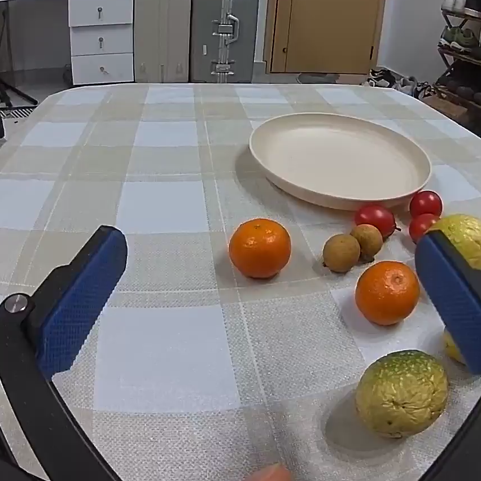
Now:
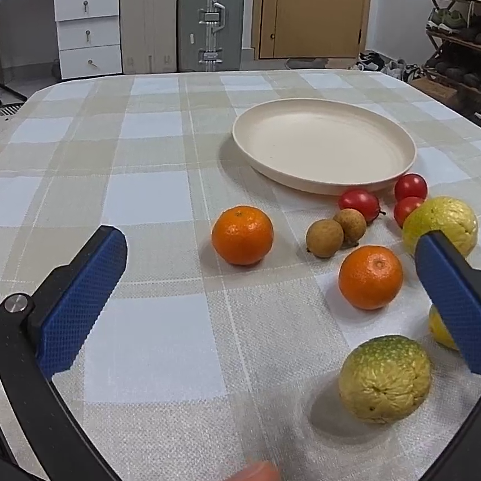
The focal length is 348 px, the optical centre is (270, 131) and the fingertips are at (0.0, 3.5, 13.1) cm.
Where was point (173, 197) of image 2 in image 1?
[189, 207]
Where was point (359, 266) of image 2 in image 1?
[377, 281]
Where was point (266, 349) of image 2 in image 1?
[281, 362]
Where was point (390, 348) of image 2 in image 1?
[409, 362]
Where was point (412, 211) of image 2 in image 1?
[429, 228]
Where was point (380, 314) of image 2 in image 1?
[396, 329]
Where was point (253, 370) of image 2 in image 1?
[268, 383]
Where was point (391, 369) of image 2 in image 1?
[410, 383]
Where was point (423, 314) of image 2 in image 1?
[438, 329]
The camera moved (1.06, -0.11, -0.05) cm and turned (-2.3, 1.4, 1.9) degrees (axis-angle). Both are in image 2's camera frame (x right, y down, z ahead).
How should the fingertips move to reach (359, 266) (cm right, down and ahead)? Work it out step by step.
Match in image 1: (377, 281)
Lens distortion: too large to triangulate
Estimated depth: about 22.6 cm
Right of the camera: about 6.3 cm
Down from the camera: about 9.6 cm
From the fingertips = (right, down, depth) - fingertips = (6.3, 9.6, 22.6) - (0.0, 3.5, 13.1) = (6.3, 6.1, 9.5) cm
Would the fingertips close on that exact spot? no
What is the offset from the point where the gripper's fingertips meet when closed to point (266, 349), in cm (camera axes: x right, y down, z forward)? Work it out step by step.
Match in image 1: (281, 362)
Lens distortion: too large to triangulate
Estimated depth: about 19.8 cm
Right of the camera: about -0.3 cm
Down from the camera: about 14.5 cm
From the fingertips = (right, down, depth) - fingertips = (-0.3, 14.5, 19.8) - (0.0, 3.5, 13.1) = (-0.3, 11.0, 6.7) cm
Would the fingertips close on that exact spot? no
